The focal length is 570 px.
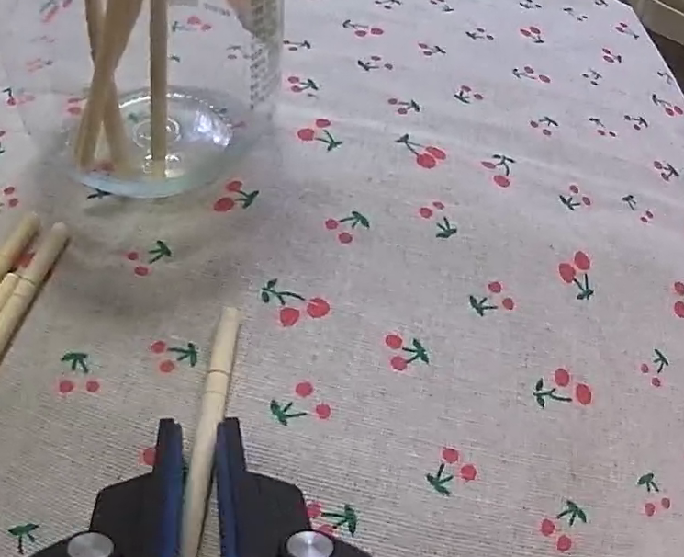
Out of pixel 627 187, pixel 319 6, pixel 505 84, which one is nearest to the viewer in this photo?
pixel 627 187

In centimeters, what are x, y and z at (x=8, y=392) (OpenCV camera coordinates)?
(-8.3, 2.9, 12.3)

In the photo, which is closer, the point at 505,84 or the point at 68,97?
the point at 68,97

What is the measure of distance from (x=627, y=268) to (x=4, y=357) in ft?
0.644

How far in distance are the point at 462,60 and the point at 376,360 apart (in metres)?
0.155

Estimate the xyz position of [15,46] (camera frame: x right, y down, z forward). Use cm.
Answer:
(-8.3, -6.4, 12.3)

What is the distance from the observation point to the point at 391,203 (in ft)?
0.587

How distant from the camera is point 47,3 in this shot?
0.111 metres

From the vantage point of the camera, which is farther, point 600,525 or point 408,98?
point 408,98

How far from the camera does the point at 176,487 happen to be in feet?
0.298

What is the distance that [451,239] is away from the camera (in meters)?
0.174

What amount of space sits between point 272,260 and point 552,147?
0.407 feet

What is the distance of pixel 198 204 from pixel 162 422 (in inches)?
2.92

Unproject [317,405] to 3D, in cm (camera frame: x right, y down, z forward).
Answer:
(-0.6, 3.1, 13.6)

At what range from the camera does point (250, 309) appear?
0.491ft

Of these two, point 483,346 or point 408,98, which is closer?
point 483,346

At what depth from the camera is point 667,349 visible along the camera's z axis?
16.1cm

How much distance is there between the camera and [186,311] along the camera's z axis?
14.7 centimetres

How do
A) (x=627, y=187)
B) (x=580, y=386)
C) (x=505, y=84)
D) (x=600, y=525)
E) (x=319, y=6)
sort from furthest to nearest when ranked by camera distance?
(x=319, y=6)
(x=505, y=84)
(x=627, y=187)
(x=580, y=386)
(x=600, y=525)

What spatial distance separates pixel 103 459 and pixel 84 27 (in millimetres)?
105

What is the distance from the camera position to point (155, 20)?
12.0cm

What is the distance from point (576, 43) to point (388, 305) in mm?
206

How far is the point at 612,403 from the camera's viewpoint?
14.7cm
